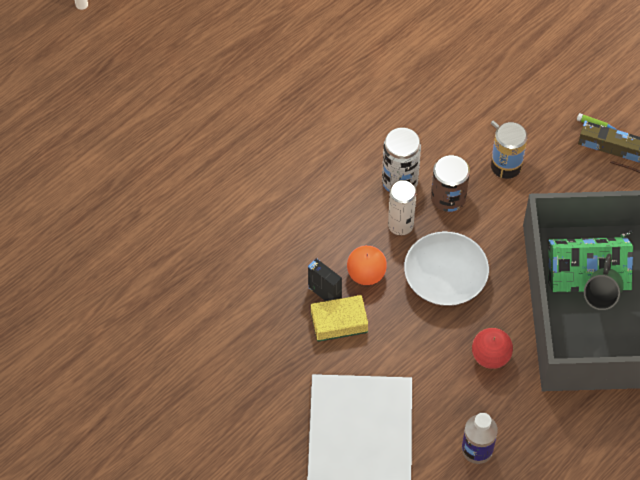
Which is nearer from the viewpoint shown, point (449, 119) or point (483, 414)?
point (483, 414)

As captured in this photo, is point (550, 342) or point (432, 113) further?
point (432, 113)

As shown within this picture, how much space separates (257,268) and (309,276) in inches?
5.08

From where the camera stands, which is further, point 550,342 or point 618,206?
point 618,206

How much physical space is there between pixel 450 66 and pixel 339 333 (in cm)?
71.6

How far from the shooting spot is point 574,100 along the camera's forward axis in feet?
11.349

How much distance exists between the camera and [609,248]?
314.3cm

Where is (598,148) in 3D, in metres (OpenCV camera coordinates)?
(0.592, -0.194, 3.385)

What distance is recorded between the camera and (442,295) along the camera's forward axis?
321.0 centimetres

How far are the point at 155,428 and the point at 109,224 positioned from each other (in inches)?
18.74

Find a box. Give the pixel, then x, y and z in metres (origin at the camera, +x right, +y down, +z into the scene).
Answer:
[585, 260], at (0.525, 0.041, 3.149)

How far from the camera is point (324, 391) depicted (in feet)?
10.116

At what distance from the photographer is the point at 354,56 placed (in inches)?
138.74

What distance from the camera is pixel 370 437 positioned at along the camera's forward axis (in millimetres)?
3033

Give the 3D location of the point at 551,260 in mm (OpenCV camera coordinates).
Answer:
(461, 41, 3171)

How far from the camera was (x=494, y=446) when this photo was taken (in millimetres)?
3046

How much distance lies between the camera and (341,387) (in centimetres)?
308.7

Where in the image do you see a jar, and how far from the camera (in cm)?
(401, 157), 321.5 cm

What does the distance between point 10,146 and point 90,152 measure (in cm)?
17.3
